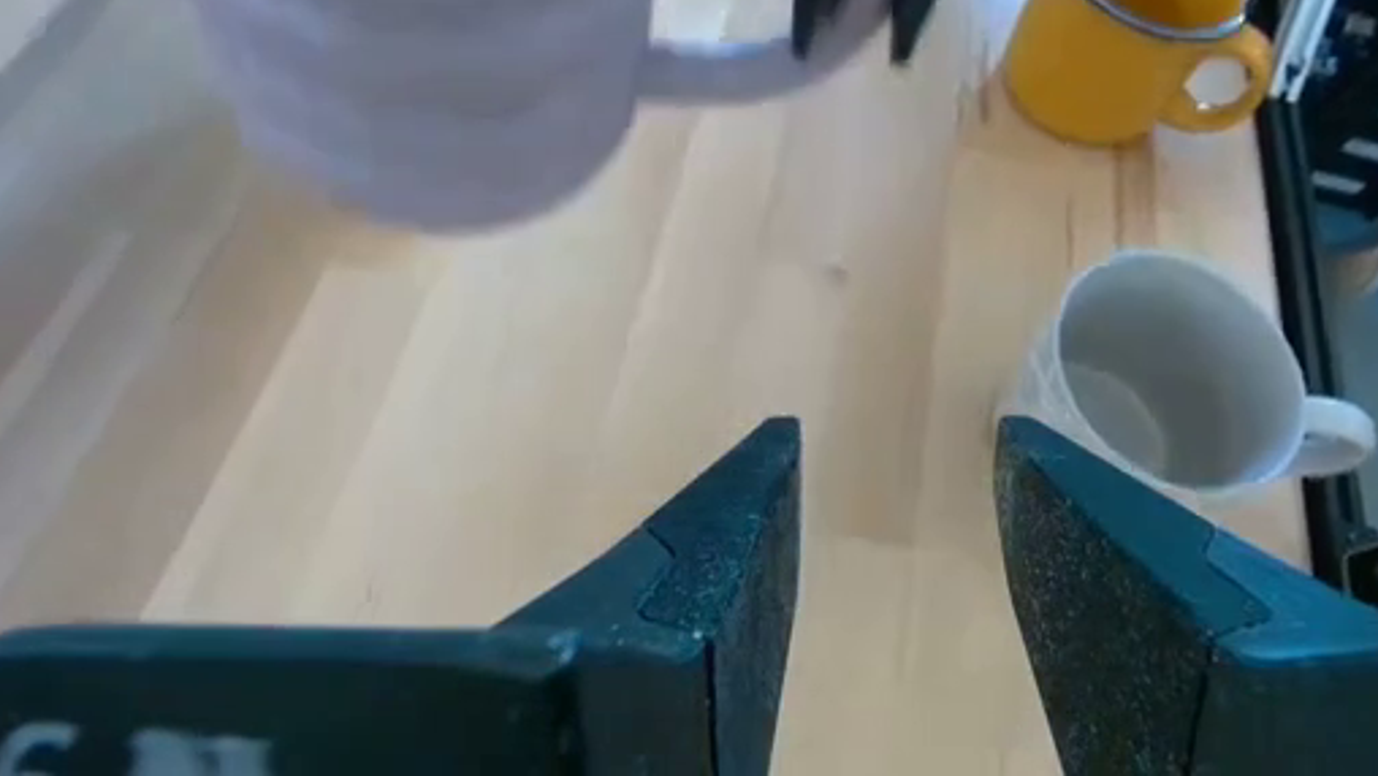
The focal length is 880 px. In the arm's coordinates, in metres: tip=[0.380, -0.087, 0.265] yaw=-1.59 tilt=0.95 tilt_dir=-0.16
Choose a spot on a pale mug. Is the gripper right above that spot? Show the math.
Pale mug: pixel (1159, 378)
Spot straight below the gripper: (707, 734)
Offset right in the image ≈ 0.192 m
Offset up in the image ≈ 0.146 m
Image right, in the arm's axes = (cos(yaw), sin(yaw)) = (cos(-1.59), sin(-1.59)) = (-0.019, -1.000)
Image up, in the arm's axes = (-sin(yaw), cos(yaw)) = (1.000, -0.019)
Move = offset right × image right + offset up × image up = 0.192 × (-0.019, -1.000) + 0.146 × (1.000, -0.019) = (0.142, -0.195) m
Target = tip + move = (0.380, -0.087) + (0.142, -0.195) = (0.522, -0.282) m
Length of the move = √(0.142² + (-0.195)²) = 0.241 m
Lined up (within 0.02 m)? 0.241 ≥ 0.02, so no
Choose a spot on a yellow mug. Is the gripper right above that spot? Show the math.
Yellow mug: pixel (1105, 69)
Spot straight below the gripper: (707, 734)
Offset right in the image ≈ 0.183 m
Offset up in the image ≈ 0.313 m
Image right, in the arm's axes = (cos(yaw), sin(yaw)) = (cos(-1.59), sin(-1.59)) = (-0.019, -1.000)
Image up, in the arm's axes = (-sin(yaw), cos(yaw)) = (1.000, -0.019)
Move = offset right × image right + offset up × image up = 0.183 × (-0.019, -1.000) + 0.313 × (1.000, -0.019) = (0.310, -0.189) m
Target = tip + move = (0.380, -0.087) + (0.310, -0.189) = (0.690, -0.276) m
Length of the move = √(0.310² + (-0.189)²) = 0.363 m
Lined up (within 0.02 m)? 0.363 ≥ 0.02, so no
